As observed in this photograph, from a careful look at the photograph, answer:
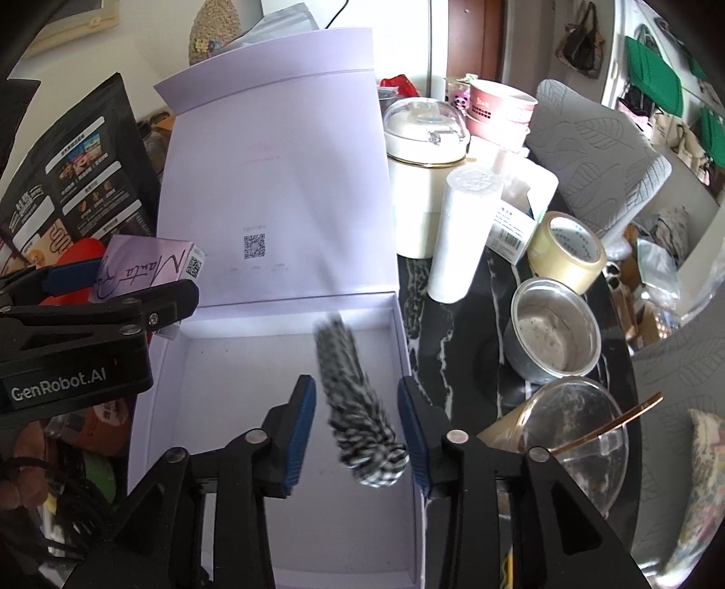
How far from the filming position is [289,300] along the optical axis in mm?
215

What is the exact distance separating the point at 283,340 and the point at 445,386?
0.154 m

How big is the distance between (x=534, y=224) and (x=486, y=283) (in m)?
0.087

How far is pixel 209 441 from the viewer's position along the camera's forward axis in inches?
8.11

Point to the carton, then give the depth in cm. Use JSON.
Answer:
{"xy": [140, 267], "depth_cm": 12.0}

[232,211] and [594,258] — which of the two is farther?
[594,258]

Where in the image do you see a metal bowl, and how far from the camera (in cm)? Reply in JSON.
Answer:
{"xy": [553, 335], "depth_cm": 23.6}

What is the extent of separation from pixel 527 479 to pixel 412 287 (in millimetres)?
242

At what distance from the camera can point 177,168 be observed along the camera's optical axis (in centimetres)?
21.2

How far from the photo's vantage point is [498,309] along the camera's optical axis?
266 millimetres

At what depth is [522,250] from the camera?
27.4cm

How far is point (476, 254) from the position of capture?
222 mm

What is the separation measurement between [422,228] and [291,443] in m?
0.229

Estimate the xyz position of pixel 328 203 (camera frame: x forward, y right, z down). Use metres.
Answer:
(0.208, -0.022, -0.083)

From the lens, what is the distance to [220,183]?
21.0cm

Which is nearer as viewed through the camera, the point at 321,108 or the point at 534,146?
the point at 321,108

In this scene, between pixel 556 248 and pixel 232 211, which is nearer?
pixel 232 211

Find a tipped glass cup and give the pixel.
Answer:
(571, 435)

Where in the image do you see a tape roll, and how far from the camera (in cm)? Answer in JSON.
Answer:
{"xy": [566, 253], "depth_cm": 23.9}

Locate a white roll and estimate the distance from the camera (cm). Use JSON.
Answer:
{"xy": [462, 235], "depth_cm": 20.2}

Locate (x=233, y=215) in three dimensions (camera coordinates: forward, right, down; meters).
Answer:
(0.211, -0.105, -0.079)

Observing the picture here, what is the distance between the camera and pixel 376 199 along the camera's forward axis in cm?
20.6
